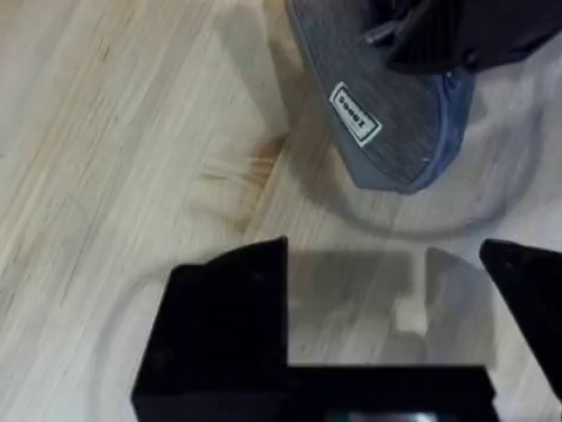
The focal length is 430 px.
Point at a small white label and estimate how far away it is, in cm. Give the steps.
Location: (364, 127)
Endpoints: (332, 93), (373, 138)
Span in the image = sqrt((373 - 332)^2 + (138 - 93)^2) = 61 px
True span: about 3.7 cm
Distance from the camera = focal length * true span / span in the image = 430 * 3.7 / 61 = 26.1 cm
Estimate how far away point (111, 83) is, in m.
0.306
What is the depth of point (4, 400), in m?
0.271
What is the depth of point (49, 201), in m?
0.292
